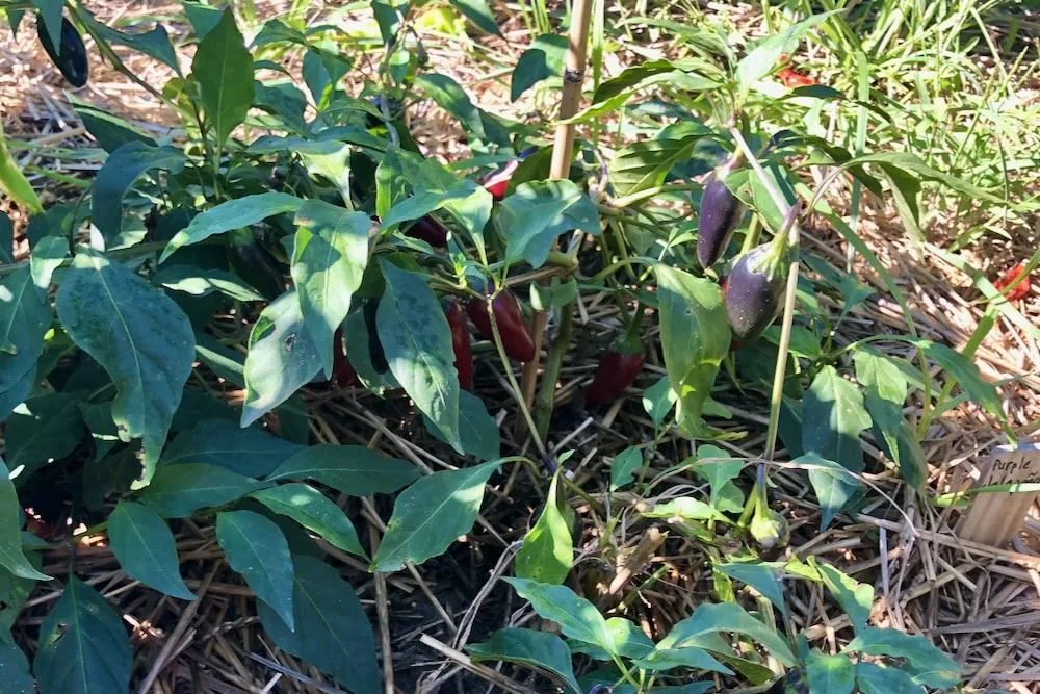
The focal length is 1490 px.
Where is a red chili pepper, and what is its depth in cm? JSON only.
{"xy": [461, 343], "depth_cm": 72.4}
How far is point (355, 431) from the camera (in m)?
0.818
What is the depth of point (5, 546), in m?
0.597
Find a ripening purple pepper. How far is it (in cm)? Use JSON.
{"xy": [718, 214], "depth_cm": 65.8}
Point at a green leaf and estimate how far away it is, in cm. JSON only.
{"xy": [129, 343], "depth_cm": 63.7}
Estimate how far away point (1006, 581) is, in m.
0.790
